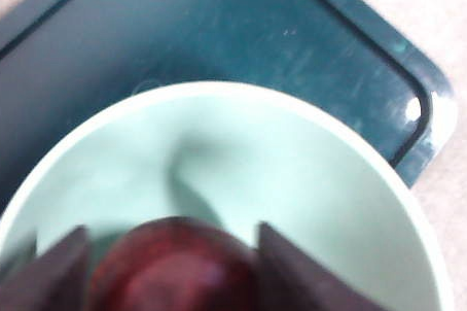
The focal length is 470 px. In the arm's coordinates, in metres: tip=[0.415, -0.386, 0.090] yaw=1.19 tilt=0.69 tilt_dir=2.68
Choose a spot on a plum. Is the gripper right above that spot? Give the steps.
Plum: pixel (176, 299)
Going straight down, the gripper lands at: (177, 236)
Gap right in the image ≈ -0.002 m
Gap up in the image ≈ -0.015 m
Image right, in the arm's axes = (cos(yaw), sin(yaw)) = (cos(1.19), sin(1.19)) = (0.372, 0.928)
Image up, in the arm's axes = (-sin(yaw), cos(yaw)) = (-0.928, 0.372)
Move = gap right × image right + gap up × image up = -0.002 × (0.372, 0.928) + (-0.015) × (-0.928, 0.372) = (0.013, -0.007) m
New position = tip + move = (0.415, -0.386) + (0.013, -0.007) = (0.428, -0.393) m
Length of the move = √(0.013² + (-0.007)²) = 0.015 m
Lined up (within 0.02 m)? 0.015 < 0.02, so yes
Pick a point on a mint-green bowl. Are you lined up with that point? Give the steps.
Mint-green bowl: pixel (299, 166)
Going straight down, the gripper lands at: (177, 236)
Gap right in the image ≈ 0.039 m
Gap up in the image ≈ 0.022 m
Image right, in the arm's axes = (cos(yaw), sin(yaw)) = (cos(1.19), sin(1.19)) = (0.372, 0.928)
Image up, in the arm's axes = (-sin(yaw), cos(yaw)) = (-0.928, 0.372)
Move = gap right × image right + gap up × image up = 0.039 × (0.372, 0.928) + 0.022 × (-0.928, 0.372) = (-0.006, 0.044) m
New position = tip + move = (0.415, -0.386) + (-0.006, 0.044) = (0.409, -0.342) m
Length of the move = √((-0.006)² + 0.044²) = 0.044 m
Lined up (within 0.02 m)? 0.044 ≥ 0.02, so no
